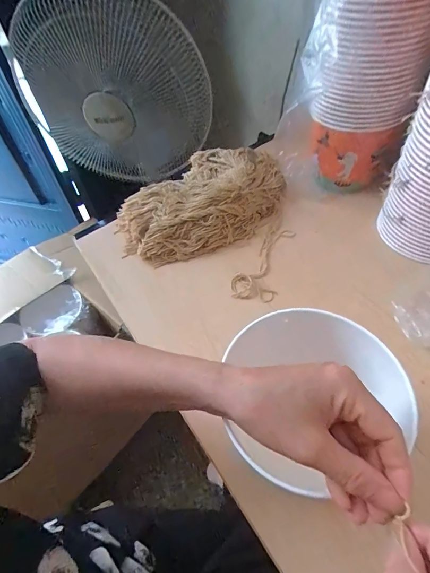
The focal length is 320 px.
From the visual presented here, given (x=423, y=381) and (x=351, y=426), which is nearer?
(x=351, y=426)

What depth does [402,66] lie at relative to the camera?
47.4 centimetres

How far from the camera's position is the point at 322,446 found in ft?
0.68

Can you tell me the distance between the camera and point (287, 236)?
587mm

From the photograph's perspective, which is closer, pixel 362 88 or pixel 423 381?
pixel 423 381

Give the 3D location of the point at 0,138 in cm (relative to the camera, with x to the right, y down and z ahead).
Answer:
(-65.5, -45.4, 98.9)

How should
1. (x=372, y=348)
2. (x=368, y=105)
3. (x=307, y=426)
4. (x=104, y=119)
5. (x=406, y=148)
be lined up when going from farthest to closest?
(x=104, y=119) > (x=368, y=105) > (x=406, y=148) > (x=372, y=348) > (x=307, y=426)

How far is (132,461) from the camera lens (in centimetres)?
48.5

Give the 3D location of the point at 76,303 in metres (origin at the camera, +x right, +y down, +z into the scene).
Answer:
(-0.388, 0.047, 0.905)

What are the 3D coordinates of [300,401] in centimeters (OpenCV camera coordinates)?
(5.7, 7.7, 21.7)

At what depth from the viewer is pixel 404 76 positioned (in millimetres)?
485

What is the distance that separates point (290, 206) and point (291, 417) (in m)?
0.50

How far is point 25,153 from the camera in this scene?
39.86 inches

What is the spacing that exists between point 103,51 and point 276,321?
0.68 m

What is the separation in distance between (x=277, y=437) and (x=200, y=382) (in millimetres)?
66

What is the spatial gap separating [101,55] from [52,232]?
899 mm

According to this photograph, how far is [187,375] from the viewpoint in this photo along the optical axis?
0.25 metres

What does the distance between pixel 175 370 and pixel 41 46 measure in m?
0.74

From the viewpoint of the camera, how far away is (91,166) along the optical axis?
91.1 centimetres

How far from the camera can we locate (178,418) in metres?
0.50

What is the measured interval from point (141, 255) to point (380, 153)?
1.526 feet

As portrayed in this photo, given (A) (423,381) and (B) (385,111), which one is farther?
(B) (385,111)

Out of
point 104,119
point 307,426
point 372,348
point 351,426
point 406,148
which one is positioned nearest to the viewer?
point 307,426
